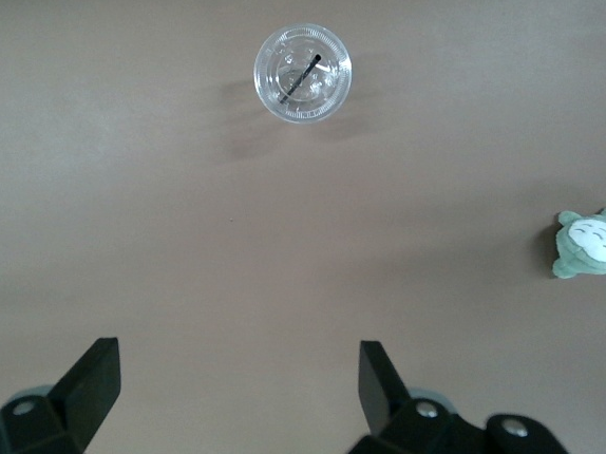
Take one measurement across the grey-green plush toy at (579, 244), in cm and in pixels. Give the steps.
Actual span ≈ 7.8 cm
Edge pixels: (579, 214), (579, 272)
Span in the image = 272 − 214 = 58 px
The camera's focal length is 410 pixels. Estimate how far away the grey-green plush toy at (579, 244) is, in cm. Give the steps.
Depth = focal length × actual span ÷ span in the image = 410 × 7.8 ÷ 58 = 55.1 cm
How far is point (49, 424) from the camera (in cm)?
10.1
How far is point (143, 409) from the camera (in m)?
0.615
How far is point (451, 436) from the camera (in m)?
0.097
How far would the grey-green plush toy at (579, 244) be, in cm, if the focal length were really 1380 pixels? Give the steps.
Depth = focal length × actual span ÷ span in the image = 1380 × 7.8 ÷ 58 = 185.6 cm
